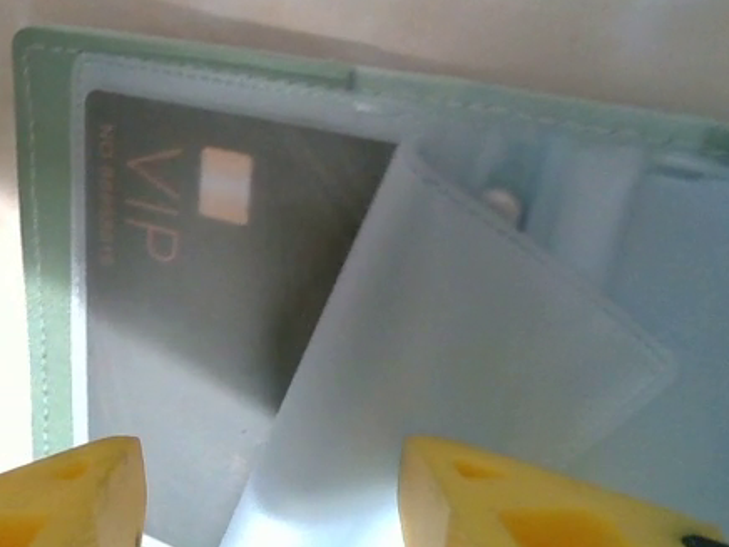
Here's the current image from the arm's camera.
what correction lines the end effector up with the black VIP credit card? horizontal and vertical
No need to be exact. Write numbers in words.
Left: eight millimetres, then up: twenty-five millimetres
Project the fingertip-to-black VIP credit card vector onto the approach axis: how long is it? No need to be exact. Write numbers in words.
Thirty-two millimetres
